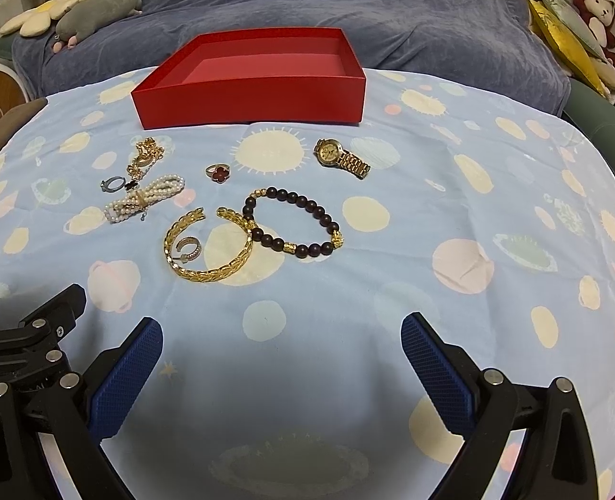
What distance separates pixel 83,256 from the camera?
~6.7 in.
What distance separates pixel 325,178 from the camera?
~9.0 in.
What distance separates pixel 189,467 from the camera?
~4.2 in.
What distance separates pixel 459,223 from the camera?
~8.0 in.
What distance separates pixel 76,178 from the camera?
~8.6 in.
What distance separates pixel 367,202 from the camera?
~8.4 in.
